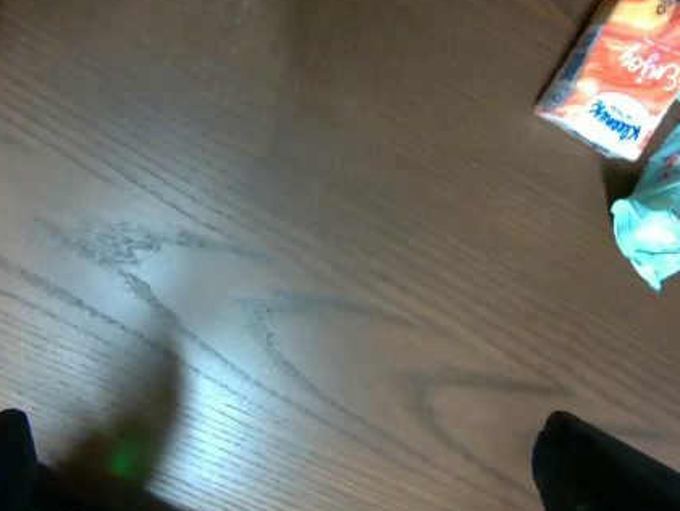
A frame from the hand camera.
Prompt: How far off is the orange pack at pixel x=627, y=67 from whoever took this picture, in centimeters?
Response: Around 27.2 centimeters.

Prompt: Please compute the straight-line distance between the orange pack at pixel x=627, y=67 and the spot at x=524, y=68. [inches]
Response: They're about 1.9 inches apart.

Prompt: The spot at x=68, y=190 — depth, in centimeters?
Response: Roughly 27.9 centimeters from the viewpoint.

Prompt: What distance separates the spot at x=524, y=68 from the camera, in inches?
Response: Looks like 11.6 inches.

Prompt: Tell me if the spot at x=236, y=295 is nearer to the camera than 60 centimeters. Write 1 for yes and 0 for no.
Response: 1

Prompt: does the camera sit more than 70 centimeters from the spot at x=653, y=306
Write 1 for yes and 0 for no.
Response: 0

